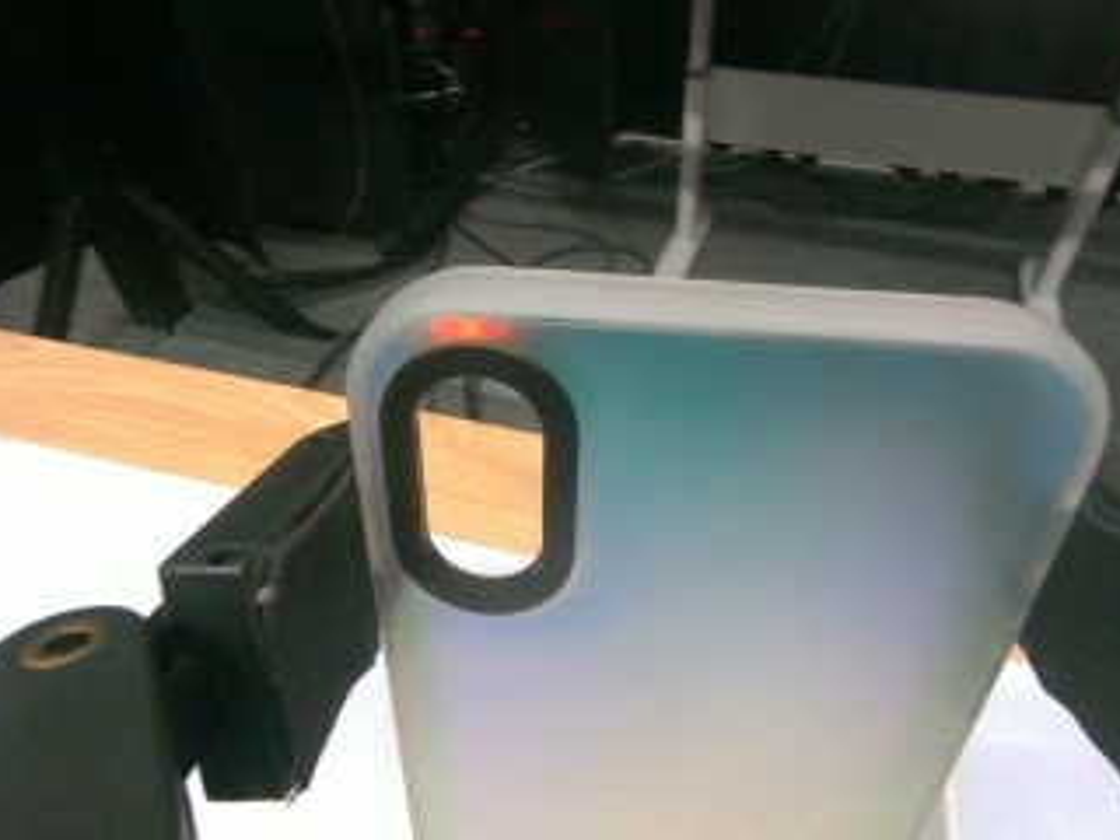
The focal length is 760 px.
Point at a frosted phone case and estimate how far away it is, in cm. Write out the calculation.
Position in the image: (712, 579)
Edges: (369, 553), (1055, 553)
Size in pixels = 1055 - 369 = 686 px
True size: about 6.9 cm
Depth = focal length * true size / size in pixels = 760 * 6.9 / 686 = 7.6 cm
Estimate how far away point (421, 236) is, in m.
1.677
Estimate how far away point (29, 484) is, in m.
0.396
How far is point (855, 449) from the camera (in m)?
0.069
